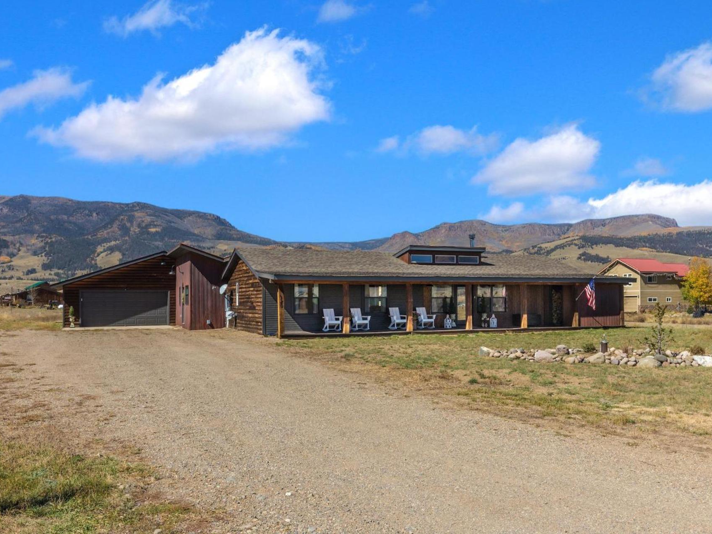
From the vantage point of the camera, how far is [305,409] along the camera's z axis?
28.2 ft

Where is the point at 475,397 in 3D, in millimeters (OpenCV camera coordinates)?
(2004, 2191, 9706)

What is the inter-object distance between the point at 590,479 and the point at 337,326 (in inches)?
737

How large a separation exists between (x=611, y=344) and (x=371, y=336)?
28.6 ft

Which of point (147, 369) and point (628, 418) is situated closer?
point (628, 418)

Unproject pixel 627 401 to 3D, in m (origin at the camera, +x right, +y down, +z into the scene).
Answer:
(4.43, 2.19, 9.43)

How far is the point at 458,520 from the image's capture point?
174 inches

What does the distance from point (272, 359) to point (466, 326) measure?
12780mm

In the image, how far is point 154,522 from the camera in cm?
442

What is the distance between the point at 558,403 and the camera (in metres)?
9.15

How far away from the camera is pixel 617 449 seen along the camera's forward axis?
21.2 feet

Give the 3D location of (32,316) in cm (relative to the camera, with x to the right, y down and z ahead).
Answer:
(-2213, 342, 4001)

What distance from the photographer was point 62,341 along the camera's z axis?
68.9 ft

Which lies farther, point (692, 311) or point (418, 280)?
point (692, 311)

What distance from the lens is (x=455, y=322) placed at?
26.5m

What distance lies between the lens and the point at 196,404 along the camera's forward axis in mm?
8963

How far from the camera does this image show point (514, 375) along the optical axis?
40.5 ft

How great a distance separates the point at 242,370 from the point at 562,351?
28.9 feet

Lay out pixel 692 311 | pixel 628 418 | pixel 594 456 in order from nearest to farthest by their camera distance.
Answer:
pixel 594 456
pixel 628 418
pixel 692 311

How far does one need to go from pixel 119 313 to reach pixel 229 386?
2285 centimetres

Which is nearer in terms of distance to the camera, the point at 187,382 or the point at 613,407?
the point at 613,407

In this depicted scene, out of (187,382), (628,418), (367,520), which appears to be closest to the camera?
(367,520)

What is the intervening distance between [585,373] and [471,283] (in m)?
13.9
